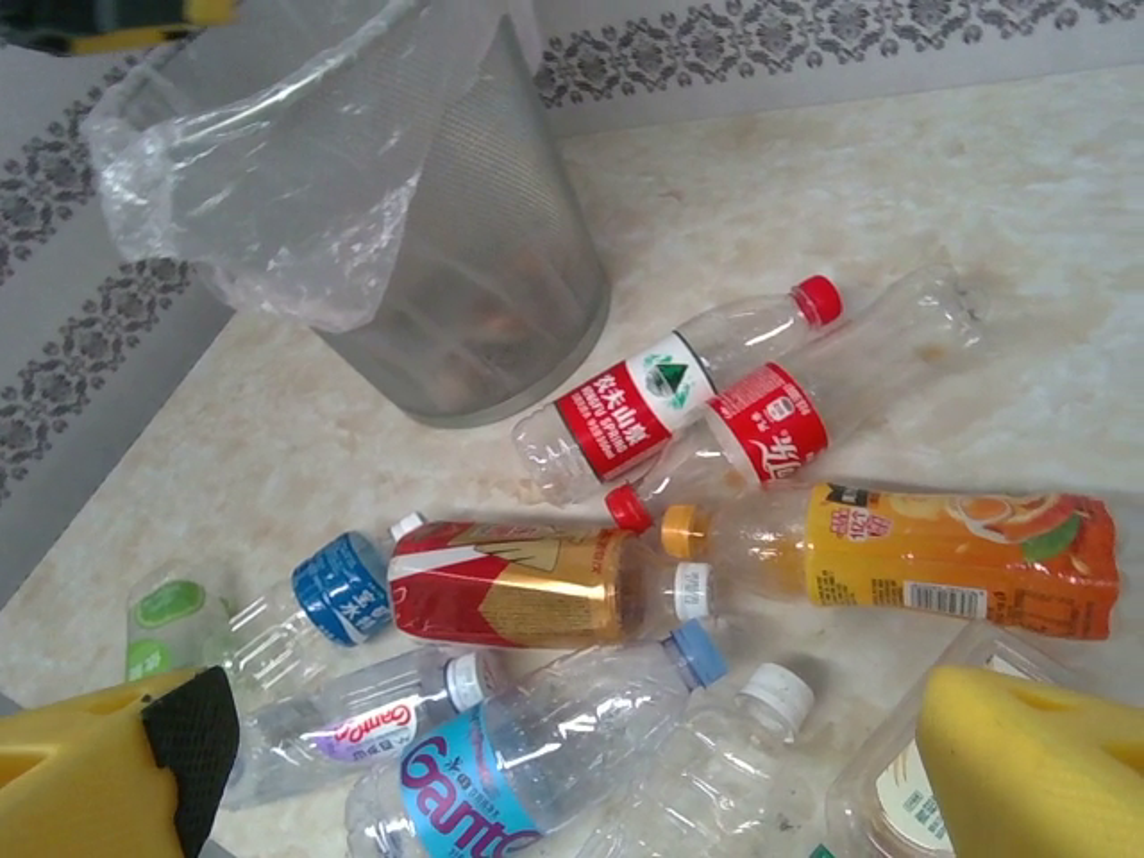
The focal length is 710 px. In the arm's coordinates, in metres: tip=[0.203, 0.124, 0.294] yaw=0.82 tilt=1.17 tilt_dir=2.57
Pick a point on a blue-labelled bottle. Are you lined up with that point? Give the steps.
Blue-labelled bottle: at (503, 776)
Spot straight below the gripper: below the image
Gap right in the image ~ -0.123 m
Gap up in the image ~ 0.050 m
Image right, in the arm's axes = (cos(yaw), sin(yaw)) = (cos(0.82), sin(0.82)) = (0.682, 0.731)
Image up, in the arm's axes = (-sin(yaw), cos(yaw)) = (-0.731, 0.682)
Move = gap right * image right + gap up * image up = -0.123 * (0.682, 0.731) + 0.050 * (-0.731, 0.682) = (-0.120, -0.056) m
New position = tip + move = (0.203, 0.124) + (-0.120, -0.056) = (0.083, 0.068) m
Length of the move = sqrt((-0.120)**2 + (-0.056)**2) = 0.132 m
Lined up (within 0.02 m)? 0.132 >= 0.02, so no
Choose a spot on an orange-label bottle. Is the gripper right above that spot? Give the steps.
Orange-label bottle: at (1026, 562)
Spot straight below the gripper: below the image
Gap right in the image ~ 0.114 m
Gap up in the image ~ 0.112 m
Image right, in the arm's axes = (cos(yaw), sin(yaw)) = (cos(0.82), sin(0.82)) = (0.682, 0.731)
Image up, in the arm's axes = (-sin(yaw), cos(yaw)) = (-0.731, 0.682)
Move = gap right * image right + gap up * image up = 0.114 * (0.682, 0.731) + 0.112 * (-0.731, 0.682) = (-0.004, 0.160) m
New position = tip + move = (0.203, 0.124) + (-0.004, 0.160) = (0.199, 0.284) m
Length of the move = sqrt((-0.004)**2 + 0.160**2) = 0.160 m
Lined up (within 0.02 m)? 0.160 >= 0.02, so no
